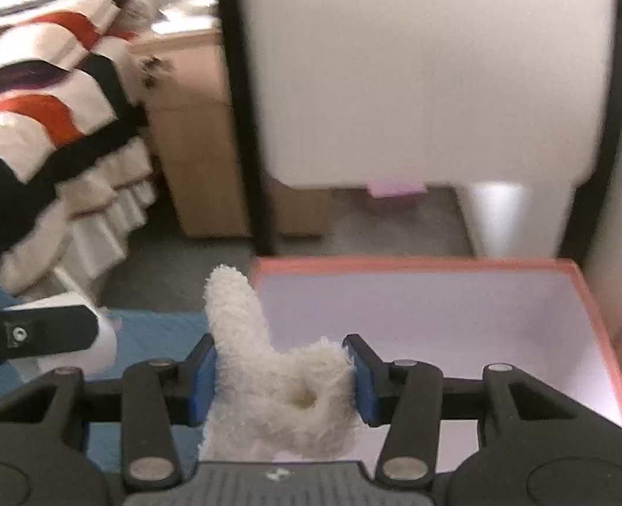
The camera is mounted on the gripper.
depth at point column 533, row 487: 5.0 cm
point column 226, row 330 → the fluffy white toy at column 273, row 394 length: 2.7 cm
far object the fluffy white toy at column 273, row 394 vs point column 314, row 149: Point column 314, row 149
